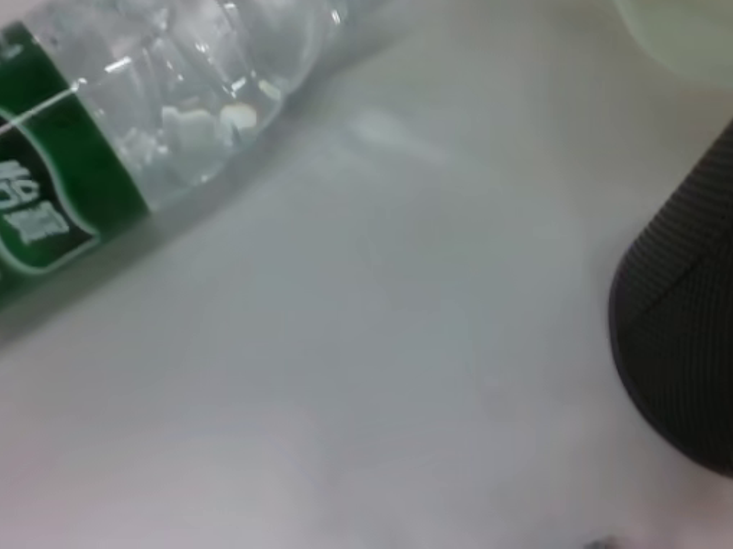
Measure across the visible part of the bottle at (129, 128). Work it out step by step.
Physical size ~ 5.7 cm
Edge pixels: (49, 2), (174, 199)
Size in the image = sqrt((174 - 49)**2 + (199 - 2)**2) = 233 px
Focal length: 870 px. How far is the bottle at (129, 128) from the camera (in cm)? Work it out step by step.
Depth = focal length * physical size / size in the image = 870 * 5.7 / 233 = 21.3 cm
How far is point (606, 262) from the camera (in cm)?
24.6
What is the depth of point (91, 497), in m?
0.22
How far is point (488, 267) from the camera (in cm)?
24.5
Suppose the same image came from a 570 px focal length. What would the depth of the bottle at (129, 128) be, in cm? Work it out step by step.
Depth = focal length * physical size / size in the image = 570 * 5.7 / 233 = 13.9 cm
